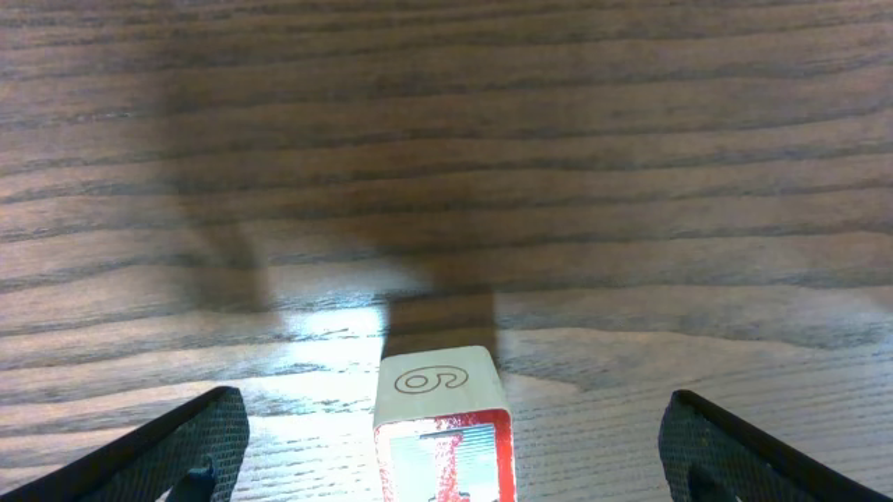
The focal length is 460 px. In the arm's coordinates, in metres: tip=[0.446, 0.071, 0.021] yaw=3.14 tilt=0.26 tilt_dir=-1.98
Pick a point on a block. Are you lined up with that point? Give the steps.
Block: at (444, 448)
Going straight down, the gripper lands at: (444, 402)
Offset right in the image ≈ 0.000 m
Offset up in the image ≈ -0.009 m
Image right, in the arm's axes = (cos(yaw), sin(yaw)) = (cos(3.14), sin(3.14)) = (-1.000, 0.002)
Image up, in the arm's axes = (-sin(yaw), cos(yaw)) = (-0.002, -1.000)
Move = offset right × image right + offset up × image up = 0.000 × (-1.000, 0.002) + (-0.009) × (-0.002, -1.000) = (0.000, 0.009) m
Target = tip + move = (0.446, 0.071) + (0.000, 0.009) = (0.446, 0.080) m
Length of the move = √(0.000² + 0.009²) = 0.009 m
Lined up (within 0.02 m)? 0.009 < 0.02, so yes
